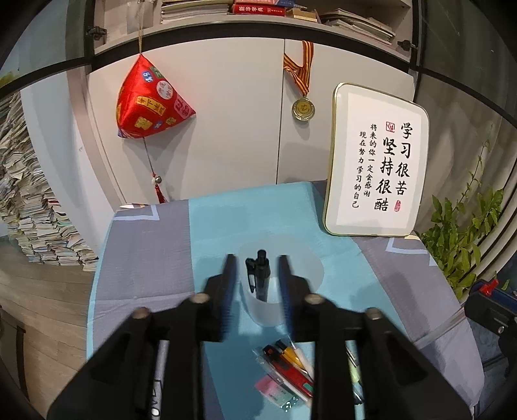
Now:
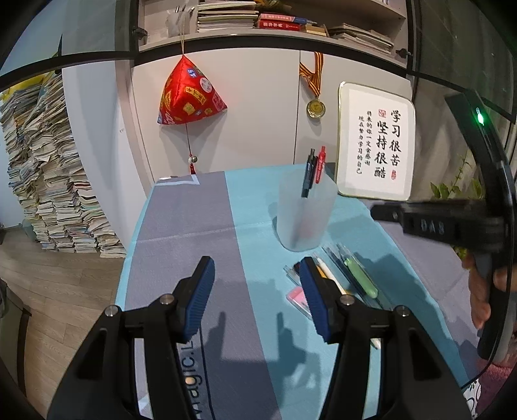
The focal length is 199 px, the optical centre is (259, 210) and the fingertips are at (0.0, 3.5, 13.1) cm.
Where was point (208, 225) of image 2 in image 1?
[166, 286]
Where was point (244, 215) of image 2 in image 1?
[207, 270]
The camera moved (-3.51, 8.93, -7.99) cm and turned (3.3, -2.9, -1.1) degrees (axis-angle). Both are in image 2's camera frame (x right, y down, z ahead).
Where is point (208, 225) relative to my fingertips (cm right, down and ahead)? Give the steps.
Same point in image 1: (166, 286)
Lens distortion: too large to triangulate
Estimated depth ~ 31.3 cm
Right of the camera ~ -8.3 cm
Down from the camera ~ 2.4 cm
Offset = (right, down, depth) - fingertips = (-8.3, 2.4, 31.3) - (0.0, 3.5, 13.1) = (-8.3, -1.1, 18.2) cm
Would the fingertips close on that exact spot? no
